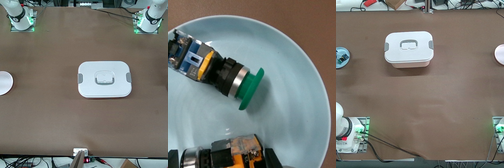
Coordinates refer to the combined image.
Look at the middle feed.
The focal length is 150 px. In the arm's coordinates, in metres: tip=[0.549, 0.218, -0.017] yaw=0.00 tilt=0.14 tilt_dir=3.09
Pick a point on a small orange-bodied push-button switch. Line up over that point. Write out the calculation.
Small orange-bodied push-button switch: at (227, 164)
Spot straight below the gripper: (222, 152)
Gap right in the image ≈ 0.014 m
Gap up in the image ≈ 0.012 m (as if seen from straight overhead; perspective puts the point's pixel below the landing spot)
Image right, in the arm's axes = (cos(yaw), sin(yaw)) = (cos(0.00), sin(0.00)) = (1.000, 0.000)
Image up, in the arm's axes = (-sin(yaw), cos(yaw)) = (0.000, 1.000)
Move = gap right * image right + gap up * image up = 0.014 * (1.000, 0.000) + 0.012 * (0.000, 1.000) = (0.014, 0.012) m
Goal = tip + move = (0.549, 0.218) + (0.014, 0.012) = (0.563, 0.230) m
Distance to move = sqrt(0.014^2 + 0.012^2) = 0.018 m
Lined up before moving (within 0.02 m)? 0.018 < 0.02, so yes
